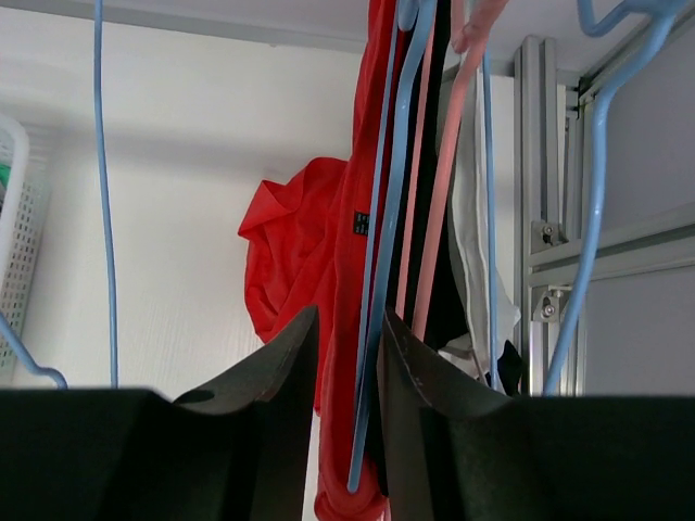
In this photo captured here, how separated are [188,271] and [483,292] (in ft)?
1.186

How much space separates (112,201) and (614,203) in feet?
2.092

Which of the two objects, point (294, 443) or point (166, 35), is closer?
point (294, 443)

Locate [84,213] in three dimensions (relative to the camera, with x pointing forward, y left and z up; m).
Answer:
(0.512, 0.323, 0.064)

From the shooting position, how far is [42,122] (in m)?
0.524

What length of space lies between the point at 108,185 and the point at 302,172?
241 mm

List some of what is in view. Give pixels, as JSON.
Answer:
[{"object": "blue hanger", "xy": [376, 326]}]

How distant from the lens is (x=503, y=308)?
1.471 ft

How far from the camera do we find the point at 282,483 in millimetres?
77

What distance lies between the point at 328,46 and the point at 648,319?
509 millimetres

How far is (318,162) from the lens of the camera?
20.91 inches

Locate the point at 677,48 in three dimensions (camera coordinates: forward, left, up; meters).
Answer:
(0.474, -0.370, 0.245)

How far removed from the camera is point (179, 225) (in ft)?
1.699

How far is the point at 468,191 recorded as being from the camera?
0.298m

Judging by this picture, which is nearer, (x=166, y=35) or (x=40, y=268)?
(x=40, y=268)

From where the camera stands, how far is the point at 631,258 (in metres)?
0.336

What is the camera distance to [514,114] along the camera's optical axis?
567 millimetres

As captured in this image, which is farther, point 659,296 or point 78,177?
point 78,177
